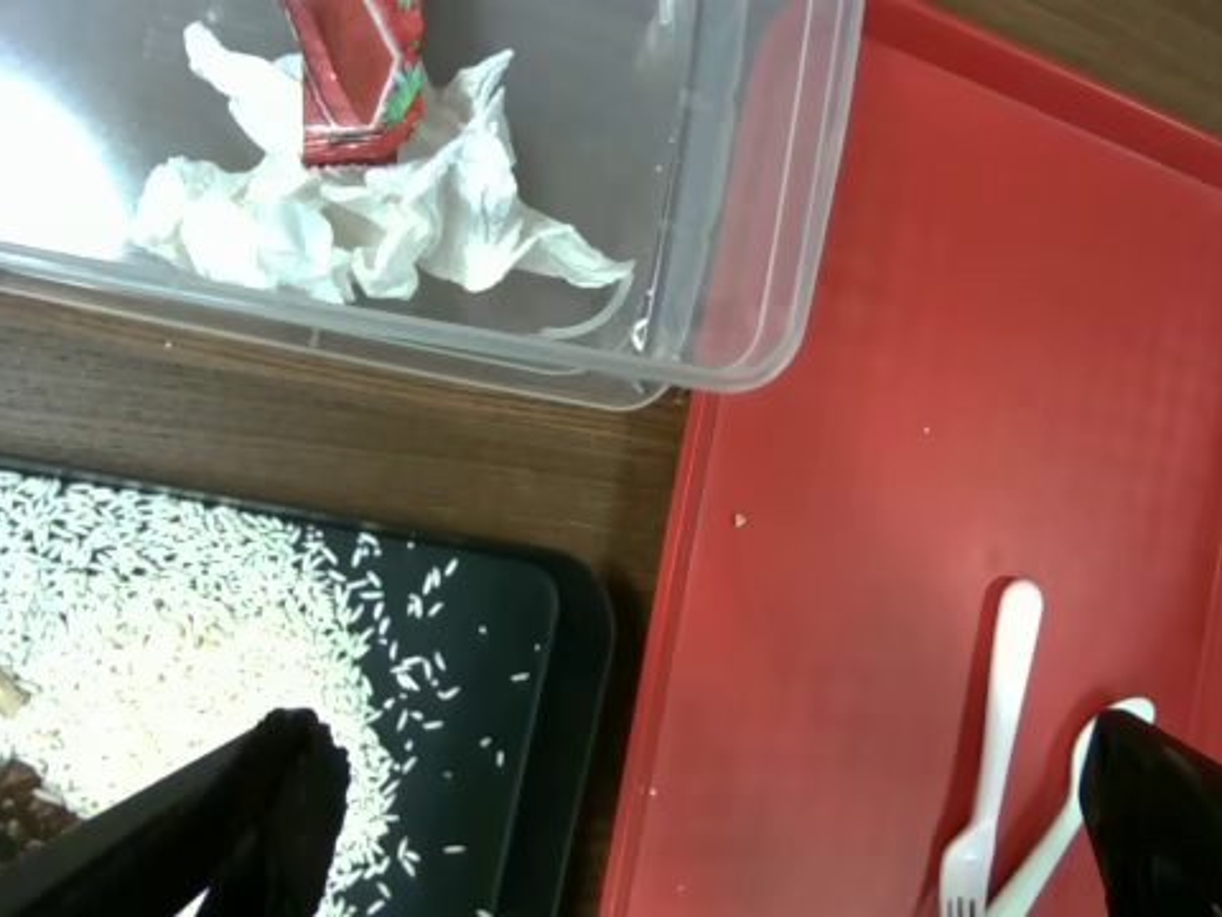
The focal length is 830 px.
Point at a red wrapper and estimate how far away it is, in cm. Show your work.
Pixel: (370, 118)
Edges: (304, 82), (423, 82)
Apparent size = 423 - 304 = 119 px
Physical size ≈ 3.0 cm
Distance from the camera = focal length * physical size / apparent size = 830 * 3.0 / 119 = 20.9 cm
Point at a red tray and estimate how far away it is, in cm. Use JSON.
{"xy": [1022, 421], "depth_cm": 35.3}
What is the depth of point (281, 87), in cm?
21.4
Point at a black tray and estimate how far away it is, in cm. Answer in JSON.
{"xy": [484, 811], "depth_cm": 27.8}
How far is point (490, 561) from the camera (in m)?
0.276
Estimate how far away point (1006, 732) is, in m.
0.345
